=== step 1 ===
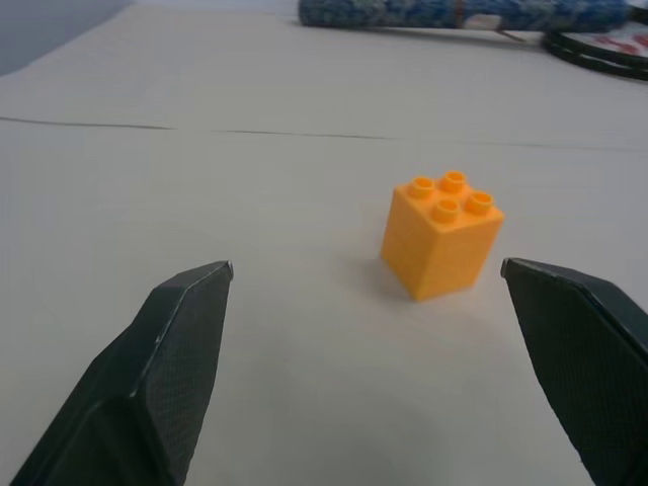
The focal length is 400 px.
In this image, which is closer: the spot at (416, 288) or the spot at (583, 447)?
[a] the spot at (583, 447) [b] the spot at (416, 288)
a
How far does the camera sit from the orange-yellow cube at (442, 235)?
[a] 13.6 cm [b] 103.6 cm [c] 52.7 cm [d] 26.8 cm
a
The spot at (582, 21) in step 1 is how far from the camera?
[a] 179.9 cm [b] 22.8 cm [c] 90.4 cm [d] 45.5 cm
d
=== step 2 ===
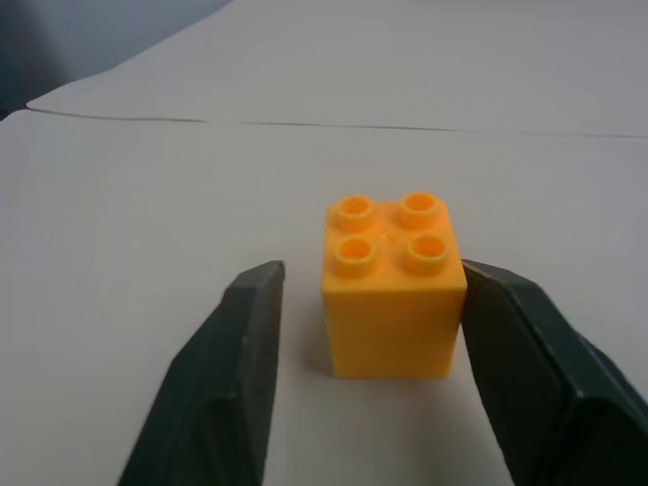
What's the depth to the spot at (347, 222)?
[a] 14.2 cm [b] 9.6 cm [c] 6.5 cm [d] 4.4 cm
b
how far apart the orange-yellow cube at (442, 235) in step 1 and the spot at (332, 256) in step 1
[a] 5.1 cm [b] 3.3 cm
a
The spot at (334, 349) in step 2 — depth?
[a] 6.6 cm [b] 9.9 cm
b
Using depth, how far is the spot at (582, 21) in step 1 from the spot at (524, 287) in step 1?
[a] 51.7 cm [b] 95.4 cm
a
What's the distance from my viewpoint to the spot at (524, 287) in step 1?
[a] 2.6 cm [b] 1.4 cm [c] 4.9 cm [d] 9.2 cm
d
